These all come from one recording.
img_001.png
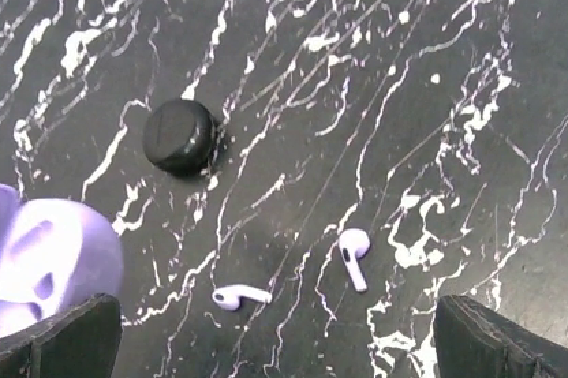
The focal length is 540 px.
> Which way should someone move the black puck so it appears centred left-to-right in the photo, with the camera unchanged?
right
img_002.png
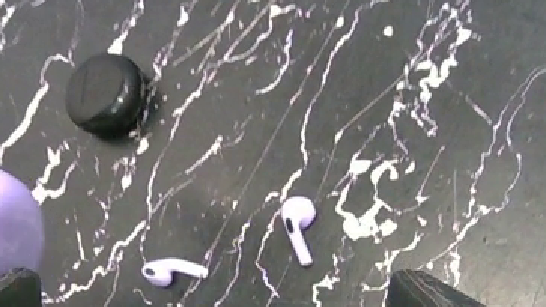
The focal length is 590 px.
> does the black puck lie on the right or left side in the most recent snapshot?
left
